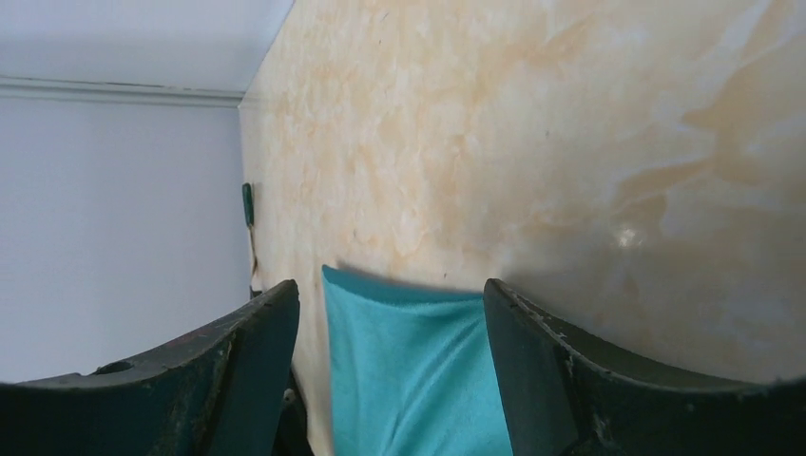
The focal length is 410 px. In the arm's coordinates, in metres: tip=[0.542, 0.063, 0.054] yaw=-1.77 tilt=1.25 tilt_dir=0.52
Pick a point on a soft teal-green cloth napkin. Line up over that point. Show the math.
Soft teal-green cloth napkin: pixel (412, 372)
Going straight down, the gripper lands at: (471, 279)
Error right in the picture ≈ -0.052 m
Error up in the picture ≈ -0.060 m
Picture right, in the arm's axes = (cos(yaw), sin(yaw)) = (cos(-1.77), sin(-1.77)) = (-0.198, -0.980)
Picture up, in the arm's axes = (-sin(yaw), cos(yaw)) = (0.980, -0.198)
Move = error right × picture right + error up × picture up = -0.052 × (-0.198, -0.980) + (-0.060) × (0.980, -0.198) = (-0.049, 0.063) m
New position = tip + move = (0.542, 0.063) + (-0.049, 0.063) = (0.493, 0.126) m
Distance to move = √((-0.049)² + 0.063²) = 0.080 m
Lined up before moving (within 0.02 m)? 0.080 ≥ 0.02, so no
